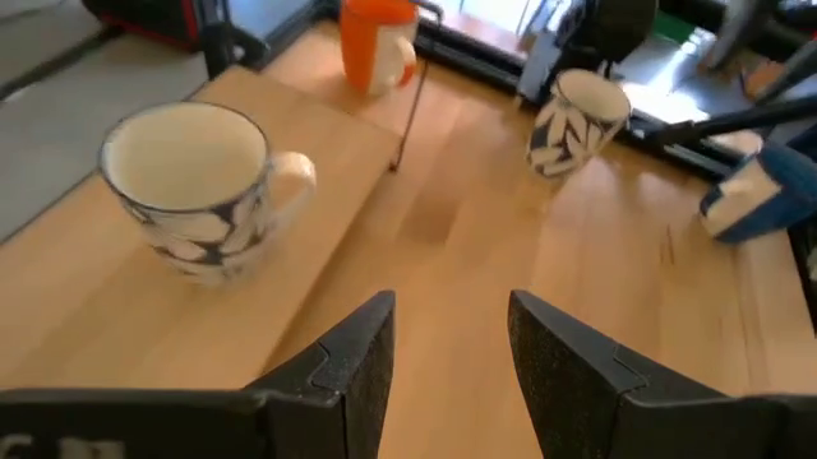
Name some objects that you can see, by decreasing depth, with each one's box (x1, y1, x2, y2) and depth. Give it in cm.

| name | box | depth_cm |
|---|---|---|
| wooden board | [264, 24, 817, 459] | 47.1 |
| orange mug | [341, 0, 419, 94] | 43.8 |
| blue and white mug | [700, 144, 817, 244] | 43.2 |
| white patterned mug | [100, 102, 317, 284] | 28.0 |
| wooden board | [0, 69, 398, 388] | 26.7 |

